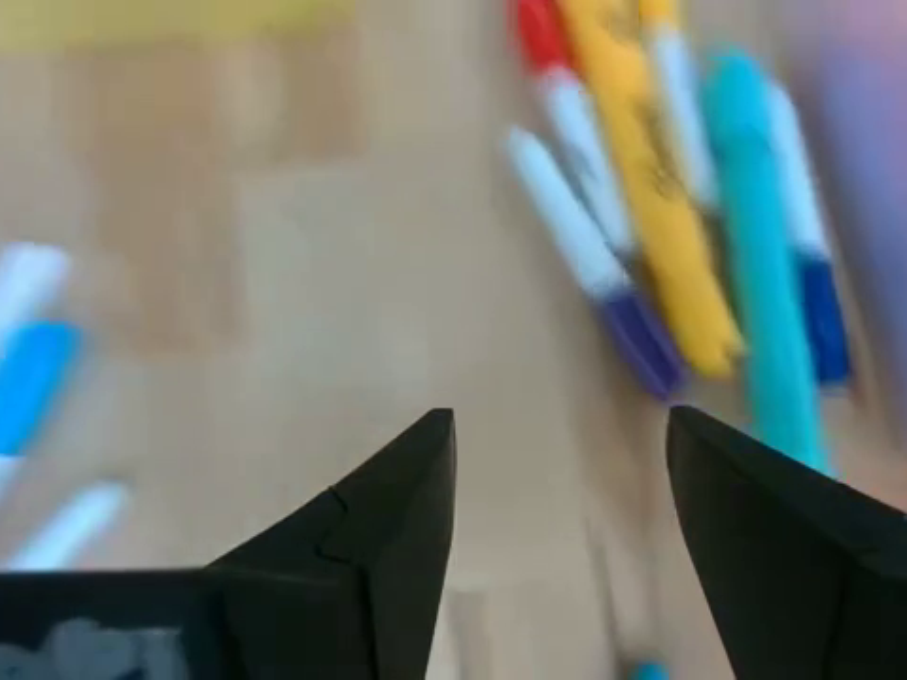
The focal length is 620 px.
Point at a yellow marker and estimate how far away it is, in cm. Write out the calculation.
Location: (628, 104)
Edges: (626, 193), (680, 175)
Size in pixels = sqrt((680 - 626)**2 + (193 - 175)**2) = 57 px
Real size ~ 1.5 cm
Distance = focal length * real size / size in pixels = 620 * 1.5 / 57 = 16.3 cm
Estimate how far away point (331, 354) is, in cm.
17.5
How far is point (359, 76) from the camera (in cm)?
18.1
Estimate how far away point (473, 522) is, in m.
0.173
